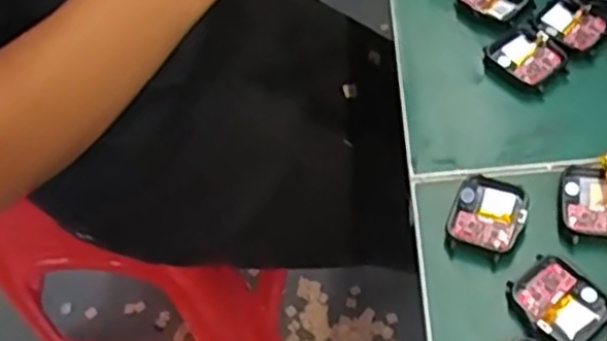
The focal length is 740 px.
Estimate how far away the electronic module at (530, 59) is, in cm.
46.1
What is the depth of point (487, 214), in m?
0.392
